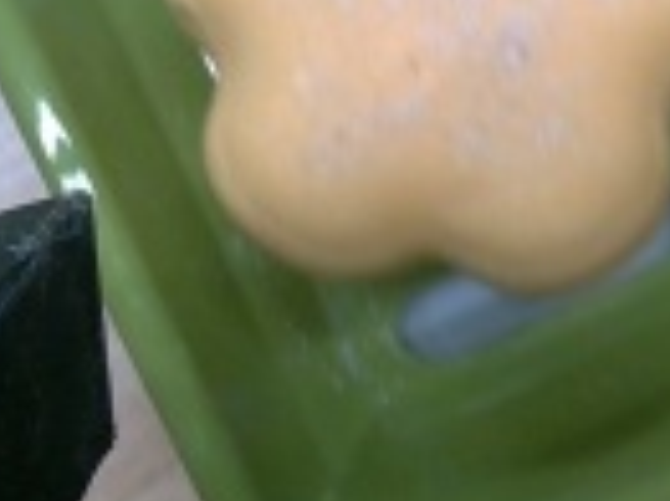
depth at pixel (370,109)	11.5 cm.
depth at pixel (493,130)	11.3 cm.
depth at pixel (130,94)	14.5 cm.
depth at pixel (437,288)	15.0 cm.
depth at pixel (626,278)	14.6 cm.
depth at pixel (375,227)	11.8 cm.
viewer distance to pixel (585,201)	11.3 cm.
